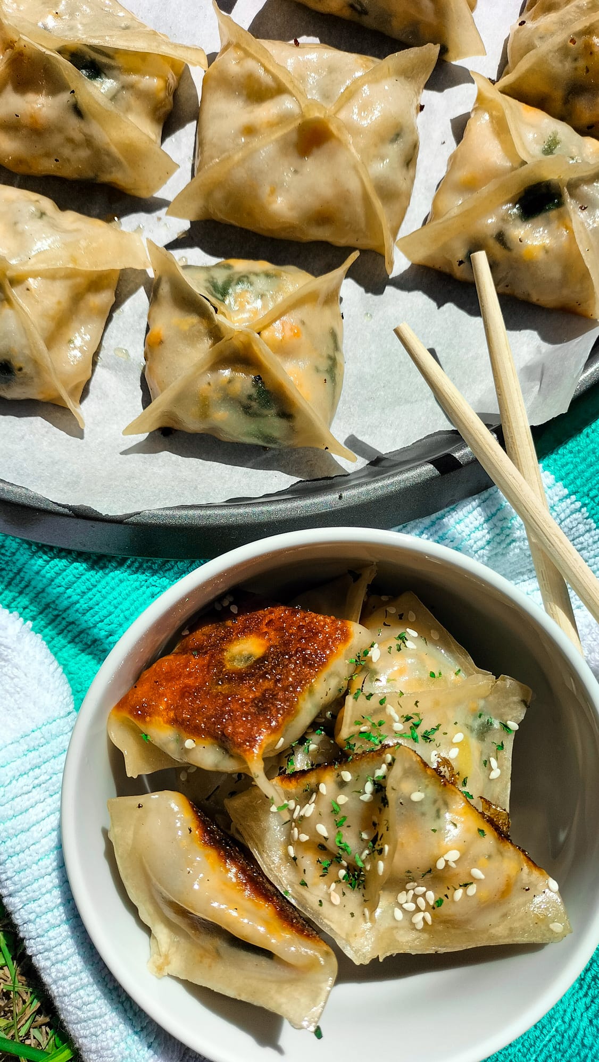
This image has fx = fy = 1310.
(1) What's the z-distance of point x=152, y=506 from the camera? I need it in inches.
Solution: 13.9 in or so.
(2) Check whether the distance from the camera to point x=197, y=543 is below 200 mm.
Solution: Nope.
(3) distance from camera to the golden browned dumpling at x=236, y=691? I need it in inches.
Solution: Depth: 11.9 in.
